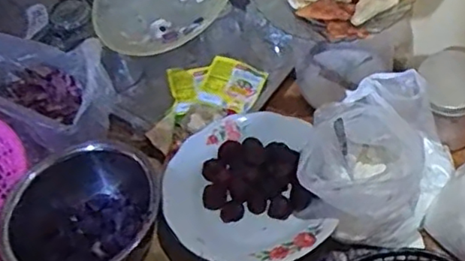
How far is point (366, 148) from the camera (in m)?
0.64
